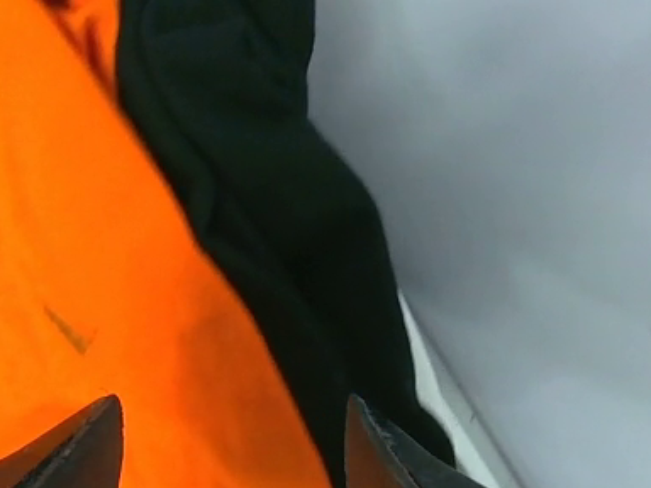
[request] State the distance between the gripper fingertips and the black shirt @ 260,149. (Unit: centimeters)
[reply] About 6.1 centimeters from the black shirt @ 260,149.
